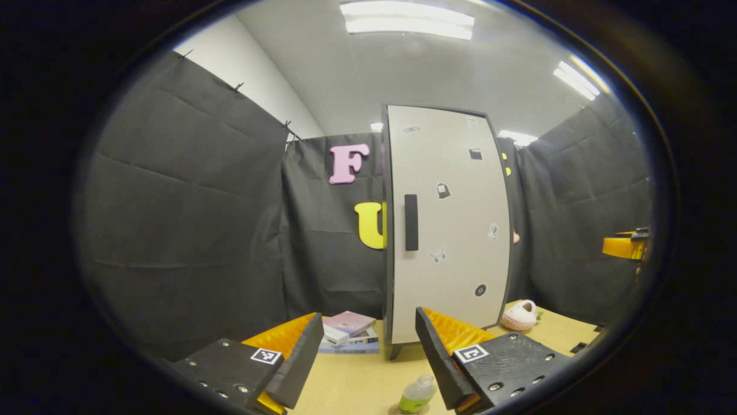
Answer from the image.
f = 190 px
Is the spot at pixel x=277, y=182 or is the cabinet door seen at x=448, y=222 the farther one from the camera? The spot at pixel x=277, y=182.
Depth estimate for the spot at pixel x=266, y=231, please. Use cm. About 106.2 centimetres.
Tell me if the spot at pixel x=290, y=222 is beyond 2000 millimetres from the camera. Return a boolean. False
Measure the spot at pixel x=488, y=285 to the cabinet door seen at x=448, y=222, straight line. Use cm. About 25.3 centimetres.
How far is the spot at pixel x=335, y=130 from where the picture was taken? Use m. About 3.505 metres.
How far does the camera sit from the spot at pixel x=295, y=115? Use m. About 2.348 metres.
